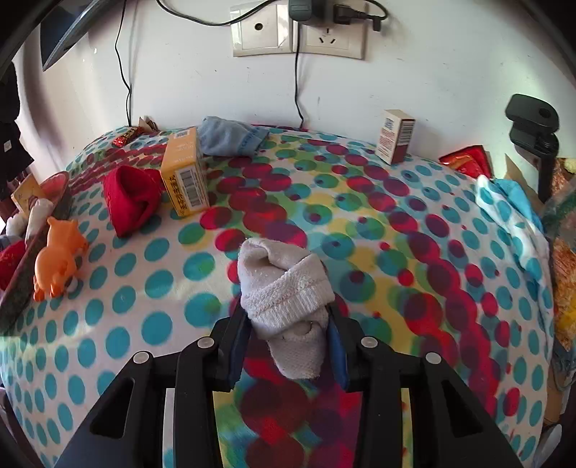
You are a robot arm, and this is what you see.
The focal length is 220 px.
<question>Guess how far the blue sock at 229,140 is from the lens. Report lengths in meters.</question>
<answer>0.229 meters</answer>
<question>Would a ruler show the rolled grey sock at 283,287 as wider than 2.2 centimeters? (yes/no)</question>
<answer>Yes</answer>
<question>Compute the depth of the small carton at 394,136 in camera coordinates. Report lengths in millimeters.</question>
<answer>202 millimeters</answer>
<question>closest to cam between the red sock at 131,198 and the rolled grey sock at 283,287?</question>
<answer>The rolled grey sock</answer>
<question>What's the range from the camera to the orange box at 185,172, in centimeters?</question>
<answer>15.1 centimeters</answer>
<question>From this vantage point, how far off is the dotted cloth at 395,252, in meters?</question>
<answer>0.152 meters</answer>
